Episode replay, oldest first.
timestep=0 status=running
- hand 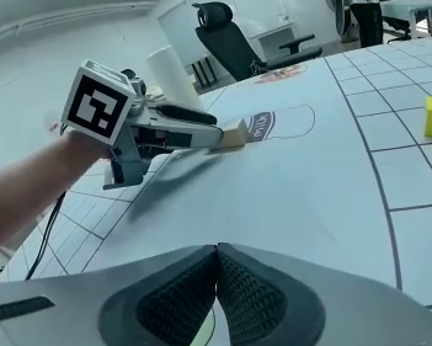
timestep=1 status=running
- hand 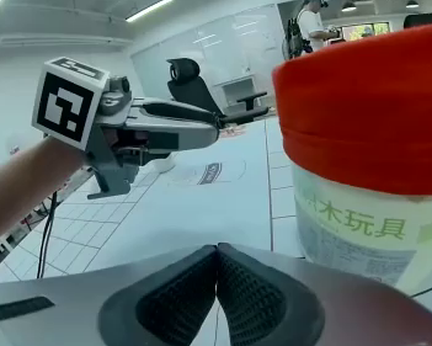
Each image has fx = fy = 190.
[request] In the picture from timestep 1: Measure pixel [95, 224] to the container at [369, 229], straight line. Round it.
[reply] 19 in.
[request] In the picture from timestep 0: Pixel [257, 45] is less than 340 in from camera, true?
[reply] Yes.
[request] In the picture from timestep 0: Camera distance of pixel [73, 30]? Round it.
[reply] 98 in.
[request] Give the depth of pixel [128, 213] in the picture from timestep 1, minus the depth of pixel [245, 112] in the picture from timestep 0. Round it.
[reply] 2 in.
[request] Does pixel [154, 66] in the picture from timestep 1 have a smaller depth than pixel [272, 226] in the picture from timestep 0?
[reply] No.
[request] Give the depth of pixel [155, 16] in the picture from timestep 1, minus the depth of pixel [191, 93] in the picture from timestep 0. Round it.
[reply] 131 in.
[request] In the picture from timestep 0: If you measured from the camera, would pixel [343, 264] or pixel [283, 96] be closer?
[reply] Pixel [343, 264].
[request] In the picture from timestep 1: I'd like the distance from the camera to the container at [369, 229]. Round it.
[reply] 4 in.
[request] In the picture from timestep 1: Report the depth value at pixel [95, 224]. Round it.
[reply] 16 in.
